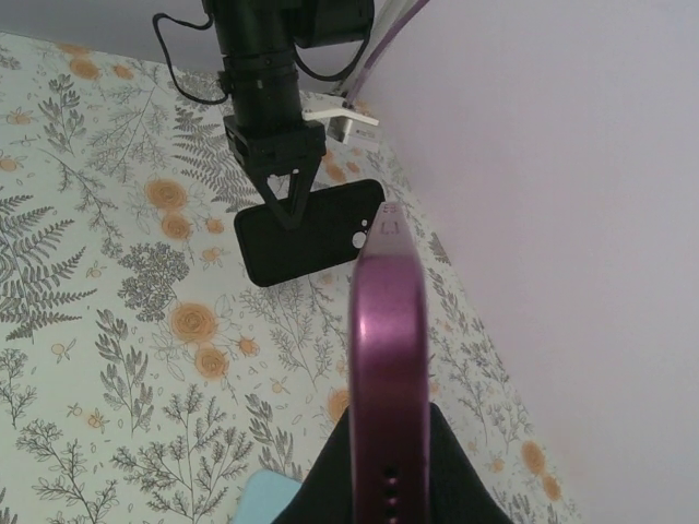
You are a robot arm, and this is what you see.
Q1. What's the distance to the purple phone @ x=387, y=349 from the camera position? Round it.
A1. 6 centimetres, roughly.

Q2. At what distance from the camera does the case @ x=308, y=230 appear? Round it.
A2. 45 centimetres from the camera.

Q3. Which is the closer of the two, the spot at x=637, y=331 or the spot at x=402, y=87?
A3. It looks like the spot at x=637, y=331 is nearer.

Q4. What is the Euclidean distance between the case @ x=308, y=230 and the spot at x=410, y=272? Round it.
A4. Roughly 39 centimetres in a straight line.

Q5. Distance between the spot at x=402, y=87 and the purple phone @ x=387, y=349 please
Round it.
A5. Roughly 74 centimetres.

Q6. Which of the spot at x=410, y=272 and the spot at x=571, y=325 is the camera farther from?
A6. The spot at x=571, y=325, I'd say.

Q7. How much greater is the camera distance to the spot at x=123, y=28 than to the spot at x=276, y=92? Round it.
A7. Something like 21 centimetres.

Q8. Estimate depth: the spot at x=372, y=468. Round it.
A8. 6 centimetres from the camera.

